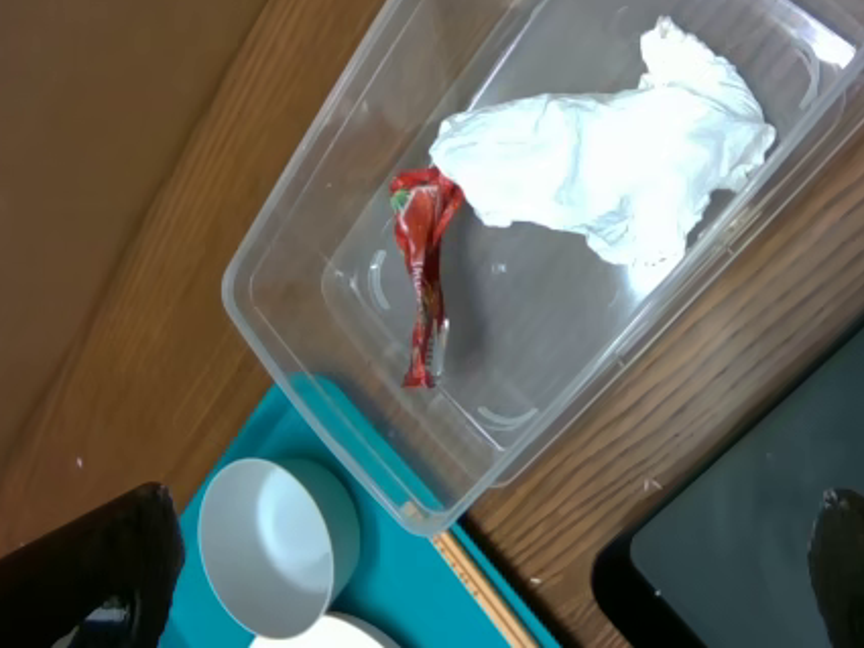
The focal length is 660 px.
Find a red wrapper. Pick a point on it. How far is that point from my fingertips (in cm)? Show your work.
Where the fingertips would meet: at (490, 521), depth ≈ 9.5 cm
Red wrapper: at (427, 200), depth ≈ 39.6 cm
Ahead = object depth − fingertip depth = 39.6 − 9.5 = 30.1 cm
Right of the fingertips ≈ -3.8 cm
Down from the fingertips ≈ -8.3 cm
Straight-line distance = √(ahead² + right² + down²) = √(30.1² + (-3.8)² + (-8.3)²) = 31.5 cm
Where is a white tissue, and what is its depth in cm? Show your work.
Location: (600, 167)
Edges: (488, 225), (755, 100)
Apparent span = √((755 − 488)² + (225 − 100)²) = 295 px
Actual span ≈ 15.7 cm
Distance from the camera = focal length × actual span / apparent span = 660 × 15.7 / 295 = 35.1 cm
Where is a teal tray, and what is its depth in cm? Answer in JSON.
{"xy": [405, 594], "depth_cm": 44.4}
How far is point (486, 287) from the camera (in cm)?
41.0
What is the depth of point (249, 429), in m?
0.498
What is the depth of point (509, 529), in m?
0.412
